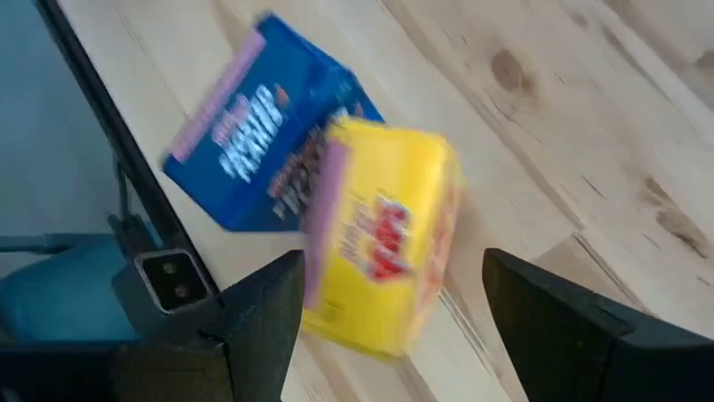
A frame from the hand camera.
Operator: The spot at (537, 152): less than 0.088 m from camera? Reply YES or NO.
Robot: NO
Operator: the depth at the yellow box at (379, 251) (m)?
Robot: 0.108 m
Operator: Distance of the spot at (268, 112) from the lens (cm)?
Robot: 12.3 cm
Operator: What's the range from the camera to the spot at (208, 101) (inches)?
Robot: 5.2 in
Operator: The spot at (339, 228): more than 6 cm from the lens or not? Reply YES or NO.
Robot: YES
